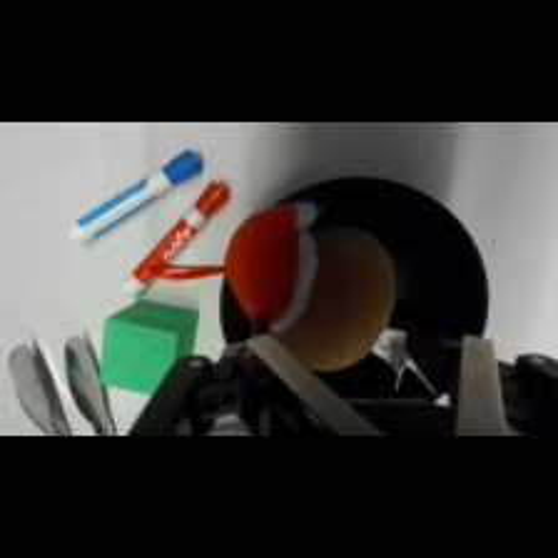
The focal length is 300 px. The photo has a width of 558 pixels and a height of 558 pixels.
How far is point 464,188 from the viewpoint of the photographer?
241mm

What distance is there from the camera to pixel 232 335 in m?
0.213

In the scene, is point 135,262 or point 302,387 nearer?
point 302,387

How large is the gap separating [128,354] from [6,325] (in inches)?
6.02

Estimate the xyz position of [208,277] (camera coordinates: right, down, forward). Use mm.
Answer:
(-63, -4, 265)

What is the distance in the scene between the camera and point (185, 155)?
0.232m

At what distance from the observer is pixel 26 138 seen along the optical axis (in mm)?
249

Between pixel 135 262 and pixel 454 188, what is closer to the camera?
pixel 454 188

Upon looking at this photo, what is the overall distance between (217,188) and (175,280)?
8.5 centimetres

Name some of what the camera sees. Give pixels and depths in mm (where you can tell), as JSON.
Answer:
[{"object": "red marker", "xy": [185, 235], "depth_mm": 244}, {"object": "green cube", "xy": [150, 342], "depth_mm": 228}, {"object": "potato", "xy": [352, 305]}, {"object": "blue marker", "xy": [138, 198], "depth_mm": 239}]

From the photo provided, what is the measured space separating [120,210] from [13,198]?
0.104 m

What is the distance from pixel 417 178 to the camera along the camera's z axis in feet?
0.791

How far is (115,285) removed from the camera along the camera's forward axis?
27.1cm

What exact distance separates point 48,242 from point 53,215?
0.082ft

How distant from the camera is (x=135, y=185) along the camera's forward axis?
0.782 feet

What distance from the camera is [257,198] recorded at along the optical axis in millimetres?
250

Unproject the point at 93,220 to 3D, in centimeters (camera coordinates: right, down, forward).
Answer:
(-15.1, -5.1, 24.3)

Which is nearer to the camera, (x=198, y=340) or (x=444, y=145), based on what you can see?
(x=444, y=145)
